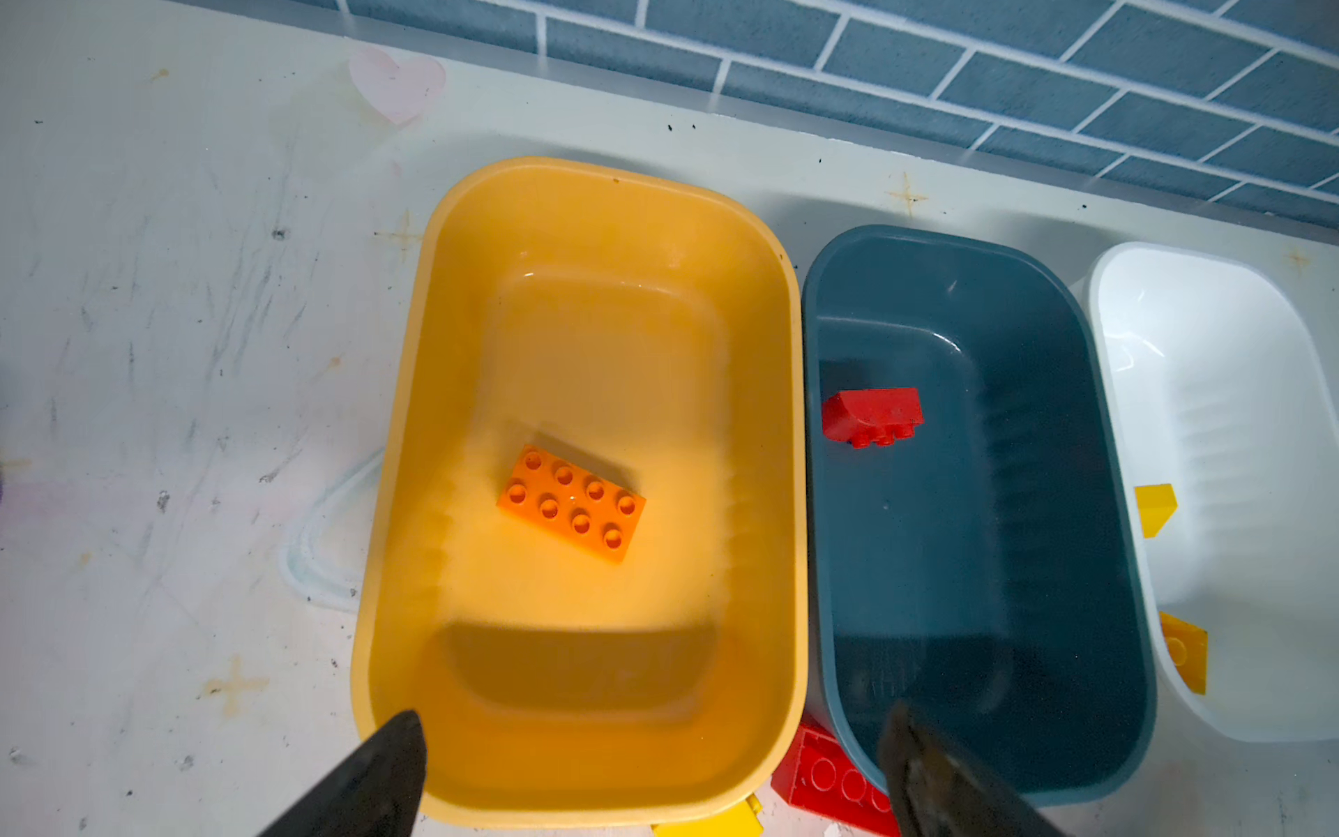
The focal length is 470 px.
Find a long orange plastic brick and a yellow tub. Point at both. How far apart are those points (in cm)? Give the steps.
Long orange plastic brick: at (555, 495), depth: about 22.1 cm
Yellow tub: at (602, 687), depth: about 22.6 cm
Gap across the image: about 8.9 cm
Depth gap = 22.6 - 22.1 = 0.5 cm
Total distance = sqrt(gap across the image^2 + depth gap^2) = sqrt(8.9^2 + 0.5^2) = 8.9 cm
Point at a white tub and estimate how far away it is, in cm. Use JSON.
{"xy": [1192, 358], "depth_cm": 31.3}
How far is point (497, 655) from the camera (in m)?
0.220
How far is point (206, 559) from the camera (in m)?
0.210
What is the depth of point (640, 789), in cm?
17.5
